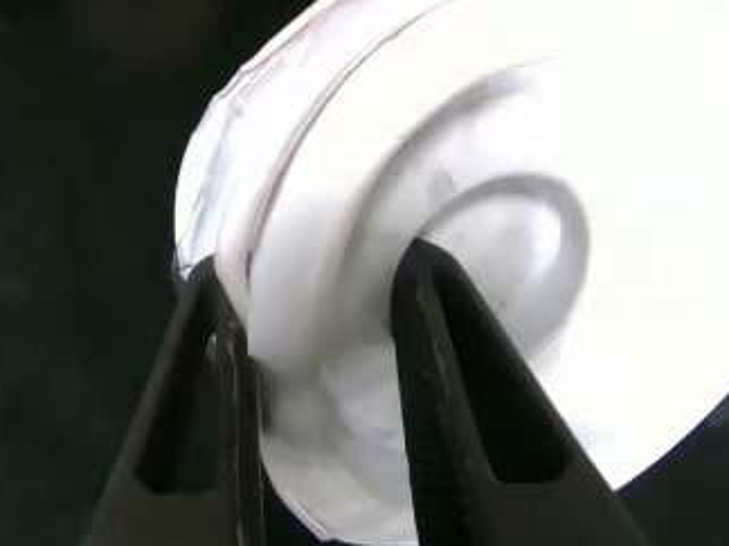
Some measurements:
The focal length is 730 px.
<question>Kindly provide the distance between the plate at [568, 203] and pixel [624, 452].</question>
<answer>1.9in</answer>
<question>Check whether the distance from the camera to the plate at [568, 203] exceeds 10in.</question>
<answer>No</answer>
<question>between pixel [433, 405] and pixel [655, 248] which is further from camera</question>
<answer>Pixel [655, 248]</answer>
